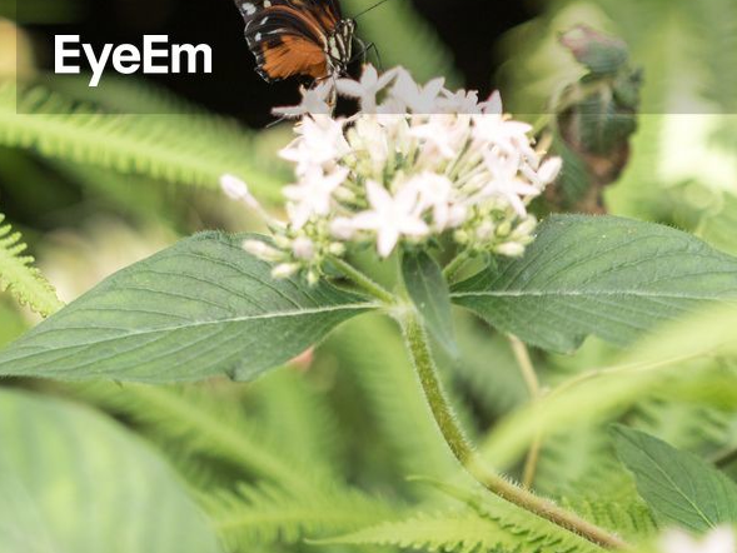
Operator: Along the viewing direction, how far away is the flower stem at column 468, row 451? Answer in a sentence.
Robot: The z-distance from the camera to the flower stem at column 468, row 451 is 0.333m.
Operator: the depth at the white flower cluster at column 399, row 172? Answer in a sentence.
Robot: The picture puts the white flower cluster at column 399, row 172 at a depth of 0.350m.
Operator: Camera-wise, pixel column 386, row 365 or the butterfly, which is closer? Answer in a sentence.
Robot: Of the butterfly and pixel column 386, row 365, the one nearer the lens is the butterfly.
